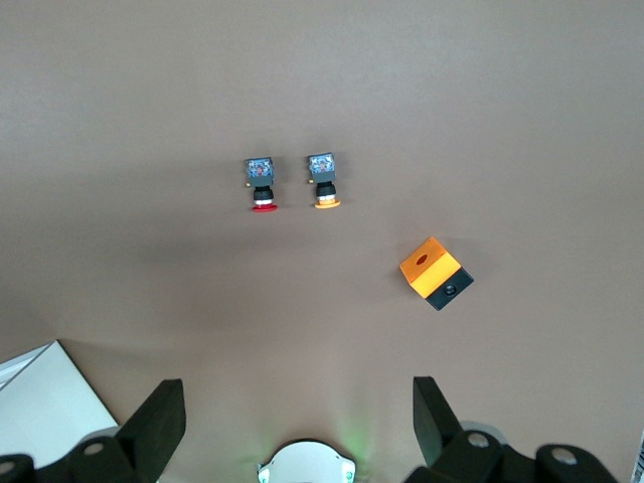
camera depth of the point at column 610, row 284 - 25.9 in
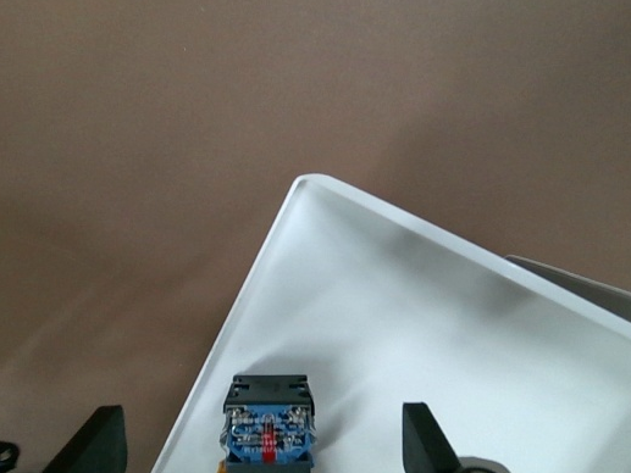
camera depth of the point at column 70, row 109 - 12.6 in
